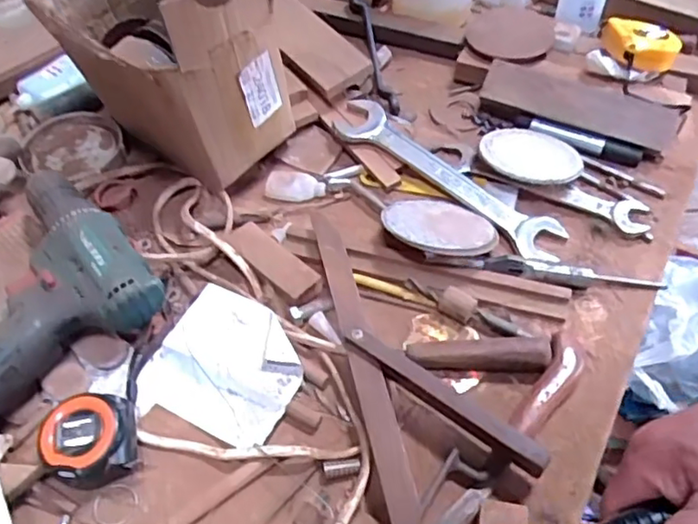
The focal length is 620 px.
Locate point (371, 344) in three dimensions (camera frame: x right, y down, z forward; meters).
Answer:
(0.017, 0.060, 0.454)

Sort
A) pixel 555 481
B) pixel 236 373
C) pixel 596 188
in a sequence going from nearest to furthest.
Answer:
pixel 555 481 < pixel 236 373 < pixel 596 188

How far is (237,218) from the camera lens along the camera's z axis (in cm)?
56.4

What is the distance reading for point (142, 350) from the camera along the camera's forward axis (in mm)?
486

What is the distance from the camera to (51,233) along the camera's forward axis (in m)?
0.461

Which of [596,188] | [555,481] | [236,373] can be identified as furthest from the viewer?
[596,188]

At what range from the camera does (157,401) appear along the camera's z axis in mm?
466

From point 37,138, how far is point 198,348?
309 millimetres

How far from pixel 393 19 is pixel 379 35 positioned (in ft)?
0.092

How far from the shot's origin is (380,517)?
40.3 centimetres

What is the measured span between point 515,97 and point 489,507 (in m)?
0.409

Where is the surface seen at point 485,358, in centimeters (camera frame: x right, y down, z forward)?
(10.2, 7.2, 46.5)

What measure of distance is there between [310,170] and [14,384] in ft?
1.043

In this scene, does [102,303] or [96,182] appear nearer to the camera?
[102,303]

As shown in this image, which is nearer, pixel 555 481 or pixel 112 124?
pixel 555 481

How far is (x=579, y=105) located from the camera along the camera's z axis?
24.34 inches

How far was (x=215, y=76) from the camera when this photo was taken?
1.632 feet

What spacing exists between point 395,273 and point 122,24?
346mm

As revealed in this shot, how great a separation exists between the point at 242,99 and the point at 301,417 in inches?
10.60

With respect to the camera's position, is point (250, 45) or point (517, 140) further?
point (517, 140)

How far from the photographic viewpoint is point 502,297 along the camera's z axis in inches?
19.98

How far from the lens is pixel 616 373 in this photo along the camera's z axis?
46.8 centimetres

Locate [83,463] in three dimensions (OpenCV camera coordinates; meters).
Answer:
(-0.176, 0.133, 0.403)
